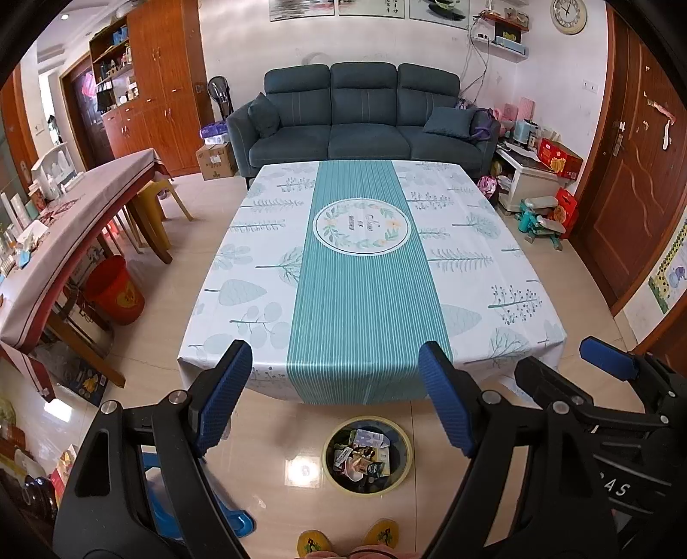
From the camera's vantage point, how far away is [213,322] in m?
0.382

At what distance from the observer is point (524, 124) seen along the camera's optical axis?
4.966ft

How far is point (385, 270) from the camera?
0.450 meters

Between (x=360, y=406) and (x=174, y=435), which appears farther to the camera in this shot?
(x=360, y=406)

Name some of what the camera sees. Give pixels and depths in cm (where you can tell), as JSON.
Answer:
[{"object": "sofa", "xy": [361, 116], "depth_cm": 203.8}, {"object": "long side table", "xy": [65, 232]}, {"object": "red bucket", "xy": [114, 290], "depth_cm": 99.7}, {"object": "round bin", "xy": [402, 434], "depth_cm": 60.0}]

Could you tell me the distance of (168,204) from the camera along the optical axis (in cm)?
202.1

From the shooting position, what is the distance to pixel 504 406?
0.073 m

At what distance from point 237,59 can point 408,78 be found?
168.2cm

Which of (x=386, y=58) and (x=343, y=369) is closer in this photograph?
(x=343, y=369)

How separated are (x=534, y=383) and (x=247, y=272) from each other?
17.68 inches

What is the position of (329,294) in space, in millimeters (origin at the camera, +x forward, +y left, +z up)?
(419, 11, -37)

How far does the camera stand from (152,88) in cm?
170.9

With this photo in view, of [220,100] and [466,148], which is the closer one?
[466,148]

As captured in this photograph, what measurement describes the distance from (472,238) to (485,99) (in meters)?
2.571

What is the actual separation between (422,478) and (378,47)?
302.1cm

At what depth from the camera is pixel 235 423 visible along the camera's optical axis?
0.839 metres

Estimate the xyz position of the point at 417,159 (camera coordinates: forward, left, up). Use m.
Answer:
(1.690, -0.575, 0.786)

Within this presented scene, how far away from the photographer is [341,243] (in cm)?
50.4
